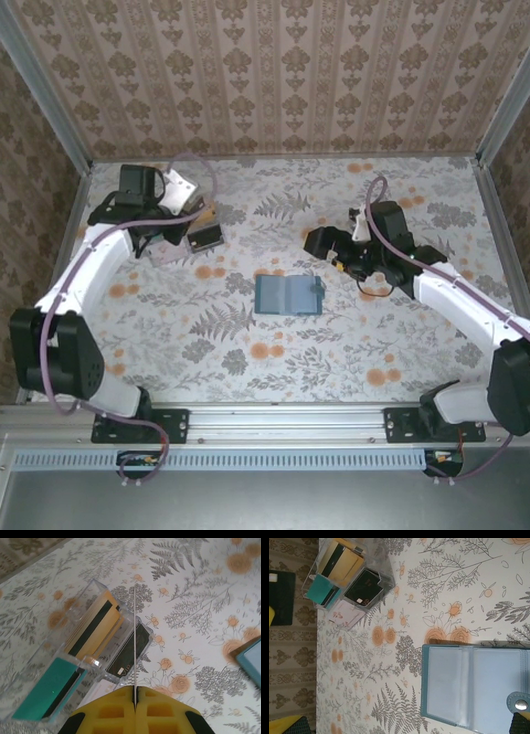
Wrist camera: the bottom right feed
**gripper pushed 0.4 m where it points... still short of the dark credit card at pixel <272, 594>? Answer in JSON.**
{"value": false}

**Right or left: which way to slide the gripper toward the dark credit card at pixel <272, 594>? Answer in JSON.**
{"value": "left"}

